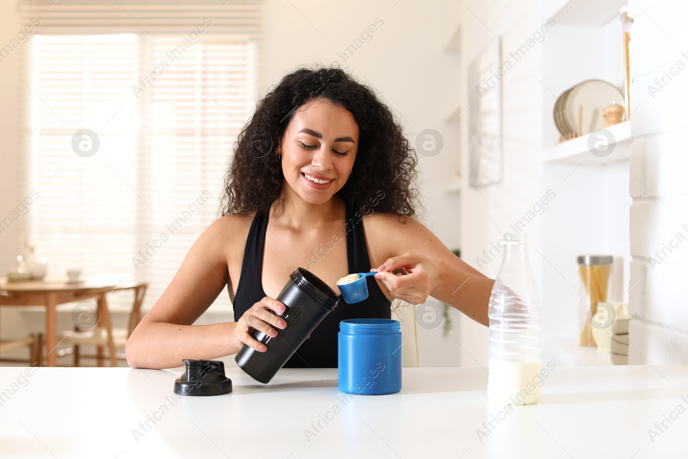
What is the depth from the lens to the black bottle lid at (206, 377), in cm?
82.6
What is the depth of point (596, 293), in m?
1.668
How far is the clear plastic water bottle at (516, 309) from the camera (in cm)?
78.0
